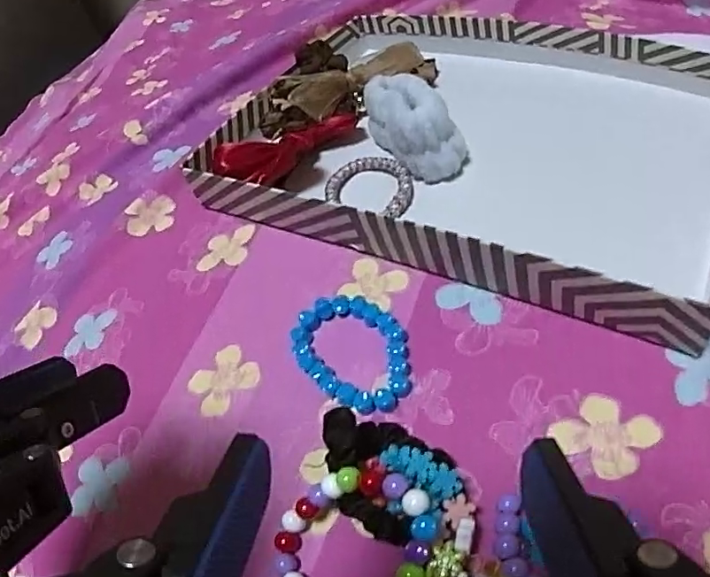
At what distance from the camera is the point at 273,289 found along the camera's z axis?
303 mm

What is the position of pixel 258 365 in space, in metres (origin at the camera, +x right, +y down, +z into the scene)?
(-0.049, 0.039, 0.271)

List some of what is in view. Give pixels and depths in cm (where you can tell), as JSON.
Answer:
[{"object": "striped tray", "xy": [476, 269], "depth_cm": 24.9}, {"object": "blue bead bracelet", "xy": [351, 353]}]

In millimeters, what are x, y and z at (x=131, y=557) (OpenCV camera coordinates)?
(-37, 43, 75)

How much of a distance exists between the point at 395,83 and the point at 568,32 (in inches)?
5.61

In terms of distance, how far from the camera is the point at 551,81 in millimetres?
362

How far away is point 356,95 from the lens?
378 millimetres

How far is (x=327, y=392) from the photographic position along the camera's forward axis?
9.63 inches

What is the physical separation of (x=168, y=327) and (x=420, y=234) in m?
0.159

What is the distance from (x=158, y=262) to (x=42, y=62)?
1.289 meters

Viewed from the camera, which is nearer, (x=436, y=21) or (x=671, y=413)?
(x=671, y=413)

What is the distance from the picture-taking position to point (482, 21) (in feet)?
1.257

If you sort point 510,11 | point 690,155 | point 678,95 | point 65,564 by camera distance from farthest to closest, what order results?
point 510,11, point 678,95, point 690,155, point 65,564

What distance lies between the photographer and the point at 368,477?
0.185 metres

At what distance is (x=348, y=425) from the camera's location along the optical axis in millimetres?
198

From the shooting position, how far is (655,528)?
0.167m

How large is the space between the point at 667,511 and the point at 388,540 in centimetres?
10.9

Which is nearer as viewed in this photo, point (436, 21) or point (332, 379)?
point (332, 379)
